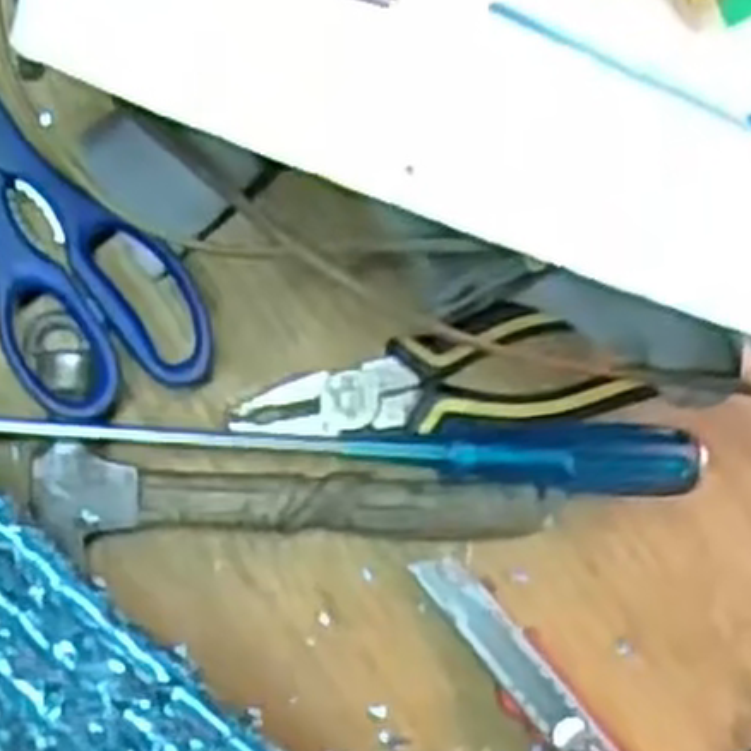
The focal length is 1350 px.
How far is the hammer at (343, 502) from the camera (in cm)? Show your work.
Opposite edges: (28, 479), (541, 529)
Real span parallel to the image plane ≈ 19.6 cm
Apparent span = √((541 − 28)² + (529 − 479)²) = 515 px
Distance = focal length × real span / apparent span = 1350 × 19.6 / 515 = 51.4 cm
